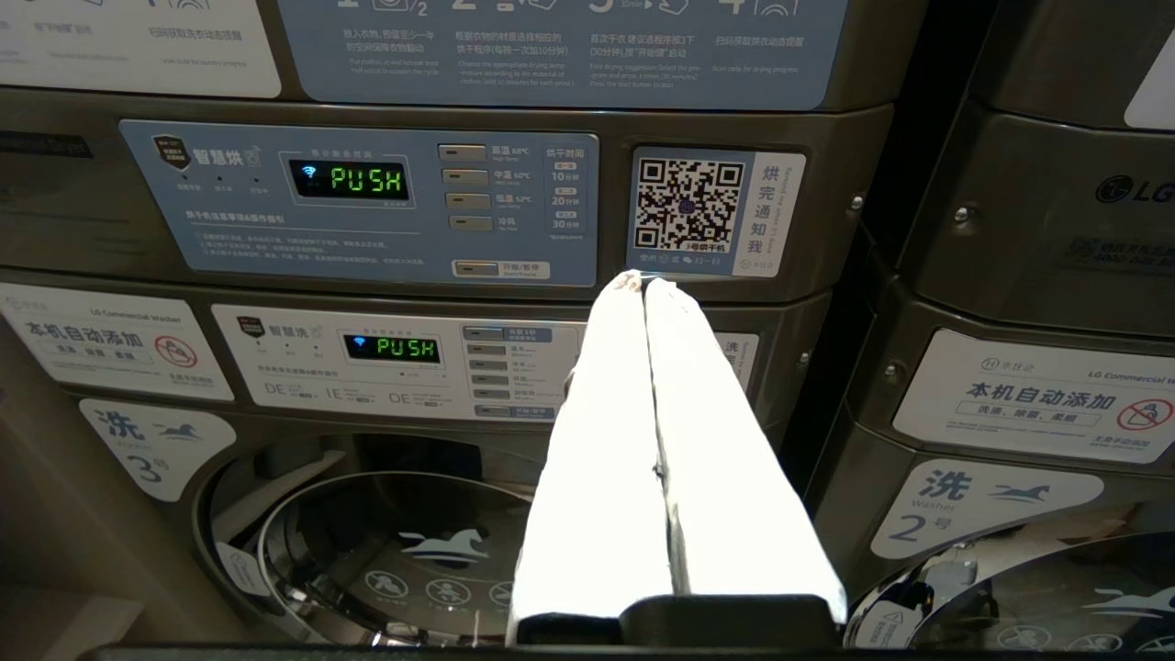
Query: Dragging the mouse pointer from the white tag at (1001, 396) to the white horse logo in this image, which way would it move, right or left?
Result: left
Query: If the two objects were actually the same size, which would look bigger in the image, the white horse logo or the white tag at (1001, 396)?
Result: the white tag
Query: Would it be wrong to deny that the white tag at (1001, 396) is to the left of the white horse logo, from the camera's perspective?
Result: no
Query: Scanning this photo from bottom to top, which of the white horse logo or the white tag at (1001, 396) do you reach last?
Result: the white tag
